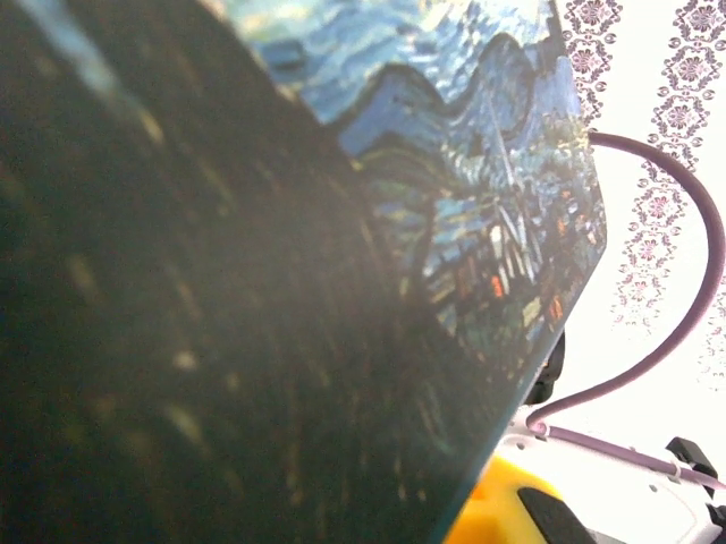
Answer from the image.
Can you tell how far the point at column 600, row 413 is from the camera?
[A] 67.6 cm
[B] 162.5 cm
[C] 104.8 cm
A
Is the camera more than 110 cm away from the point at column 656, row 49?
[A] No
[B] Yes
A
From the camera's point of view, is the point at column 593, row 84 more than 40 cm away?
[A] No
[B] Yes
B
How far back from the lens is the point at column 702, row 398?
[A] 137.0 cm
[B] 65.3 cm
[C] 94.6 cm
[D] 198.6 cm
B
